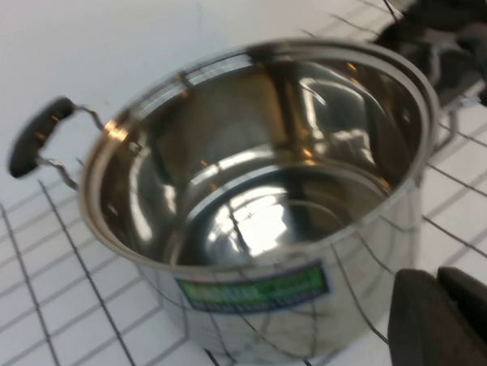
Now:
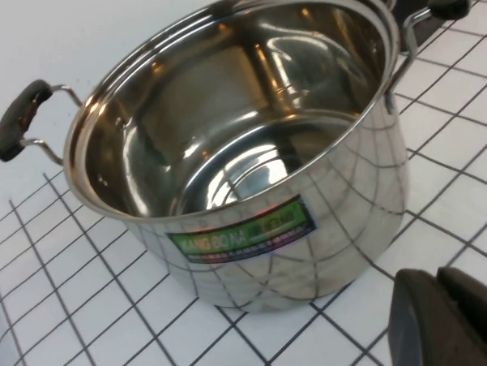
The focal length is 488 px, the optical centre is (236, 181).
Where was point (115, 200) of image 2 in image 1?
[122, 231]
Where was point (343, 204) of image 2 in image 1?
[358, 274]
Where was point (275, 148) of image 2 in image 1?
[286, 193]
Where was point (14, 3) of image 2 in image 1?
[39, 9]
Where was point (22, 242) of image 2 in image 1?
[9, 251]
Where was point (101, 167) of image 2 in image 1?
[113, 195]
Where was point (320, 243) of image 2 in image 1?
[329, 307]
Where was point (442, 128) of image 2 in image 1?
[456, 199]
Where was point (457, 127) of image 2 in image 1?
[471, 200]
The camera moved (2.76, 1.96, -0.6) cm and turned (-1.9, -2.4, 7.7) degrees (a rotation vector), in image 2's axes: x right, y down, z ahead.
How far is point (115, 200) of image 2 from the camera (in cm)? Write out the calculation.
In image 1: (122, 231)
Lens distortion: small
With the camera's turn undone = (122, 231) rotated by (1.9, 2.4, -7.7) degrees = (150, 228)
Shift in x = 150 - 115 = 35 px
Pixels from centre = 150 - 236 = -86 px
Depth = (focal length * move right - pixels from centre * move ahead) / shift = (488 * 2.76 - (-86) * (-0.6)) / 35 = (1346.88 - 51.6) / 35 = 1295.28 / 35 = 37.0 cm
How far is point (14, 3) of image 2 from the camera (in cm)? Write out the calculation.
In image 1: (39, 9)
Lens distortion: small
With the camera's turn undone = (39, 9) rotated by (1.9, 2.4, -7.7) degrees = (38, 20)
Shift in x = 38 - 14 = 24 px
Pixels from centre = 38 - 236 = -198 px
Depth = (focal length * move right - pixels from centre * move ahead) / shift = (488 * 2.76 - (-198) * (-0.6)) / 24 = (1346.88 - 118.8) / 24 = 1228.08 / 24 = 51.2 cm
